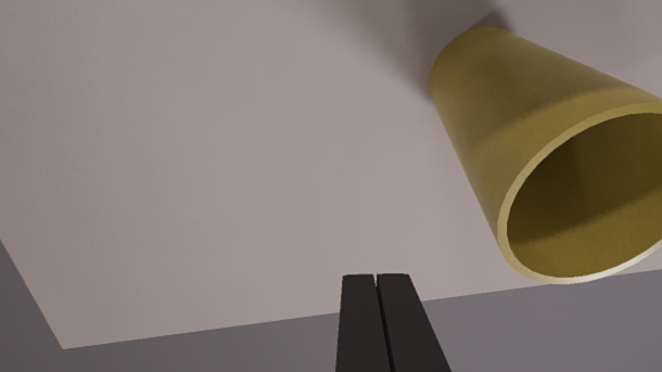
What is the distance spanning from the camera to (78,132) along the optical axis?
221 millimetres

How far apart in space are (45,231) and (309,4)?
17.4 cm

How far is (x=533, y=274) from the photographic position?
0.16 m

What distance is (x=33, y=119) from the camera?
21.5 centimetres

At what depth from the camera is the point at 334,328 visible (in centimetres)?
141.3

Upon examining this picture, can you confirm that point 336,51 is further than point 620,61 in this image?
No

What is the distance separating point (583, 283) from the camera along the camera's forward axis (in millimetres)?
1451

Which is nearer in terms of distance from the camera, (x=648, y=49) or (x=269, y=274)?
(x=648, y=49)

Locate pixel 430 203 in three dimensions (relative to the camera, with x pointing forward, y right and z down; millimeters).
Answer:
(272, 55, 10)

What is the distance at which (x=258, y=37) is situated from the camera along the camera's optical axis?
0.21 meters

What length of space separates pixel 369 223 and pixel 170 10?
0.15 m

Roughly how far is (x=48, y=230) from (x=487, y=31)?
0.23 meters

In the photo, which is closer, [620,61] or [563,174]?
[563,174]

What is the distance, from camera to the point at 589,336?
5.281 feet

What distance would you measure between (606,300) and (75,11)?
5.519ft

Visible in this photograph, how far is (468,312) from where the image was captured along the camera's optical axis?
1.46 metres

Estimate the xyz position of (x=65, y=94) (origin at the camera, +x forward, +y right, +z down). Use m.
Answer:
(0.211, -0.114, -0.039)
